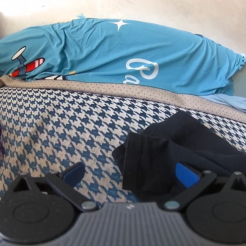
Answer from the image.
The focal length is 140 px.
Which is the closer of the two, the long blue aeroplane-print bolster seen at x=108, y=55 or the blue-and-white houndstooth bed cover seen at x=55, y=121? blue-and-white houndstooth bed cover
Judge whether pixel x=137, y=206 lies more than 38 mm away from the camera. Yes
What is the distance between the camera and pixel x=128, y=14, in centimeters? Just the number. 31.7
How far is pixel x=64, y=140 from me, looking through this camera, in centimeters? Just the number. 21.2
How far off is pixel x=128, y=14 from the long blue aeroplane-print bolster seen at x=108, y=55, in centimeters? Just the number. 15.6
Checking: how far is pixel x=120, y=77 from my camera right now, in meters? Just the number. 0.321
